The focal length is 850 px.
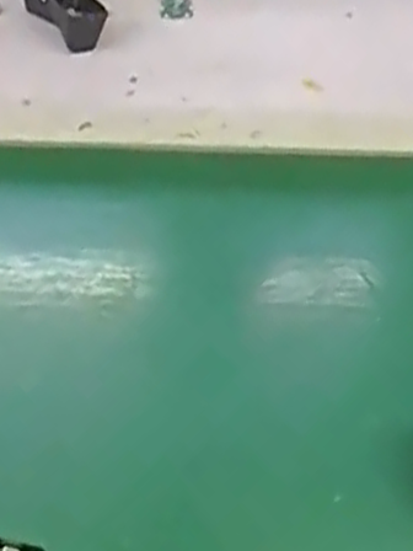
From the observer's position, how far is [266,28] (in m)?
0.901

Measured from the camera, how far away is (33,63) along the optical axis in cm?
85.1

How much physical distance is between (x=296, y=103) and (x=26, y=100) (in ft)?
0.814

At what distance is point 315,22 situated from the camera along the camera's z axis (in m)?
0.910

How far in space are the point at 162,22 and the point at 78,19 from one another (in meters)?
0.113

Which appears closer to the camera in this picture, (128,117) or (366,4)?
(128,117)

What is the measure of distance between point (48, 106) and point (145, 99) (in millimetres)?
90

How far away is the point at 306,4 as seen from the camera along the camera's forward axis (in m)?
0.943

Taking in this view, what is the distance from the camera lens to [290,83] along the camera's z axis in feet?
2.714

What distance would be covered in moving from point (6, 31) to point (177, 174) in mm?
300

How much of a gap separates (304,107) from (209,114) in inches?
3.42

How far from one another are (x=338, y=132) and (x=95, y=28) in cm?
25.5

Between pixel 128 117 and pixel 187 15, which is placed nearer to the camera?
pixel 128 117

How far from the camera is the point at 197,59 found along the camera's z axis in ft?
2.812

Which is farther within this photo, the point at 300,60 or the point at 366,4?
the point at 366,4

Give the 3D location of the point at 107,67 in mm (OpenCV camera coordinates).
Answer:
(-97, -200, 851)

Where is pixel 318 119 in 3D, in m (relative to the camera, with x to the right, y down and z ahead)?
(0.099, -0.136, 0.793)

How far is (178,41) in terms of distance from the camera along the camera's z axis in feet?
2.903

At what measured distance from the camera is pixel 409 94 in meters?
0.814

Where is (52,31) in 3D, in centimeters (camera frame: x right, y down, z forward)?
(-15.5, -24.2, 87.7)

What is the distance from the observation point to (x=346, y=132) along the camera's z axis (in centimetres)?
77.5
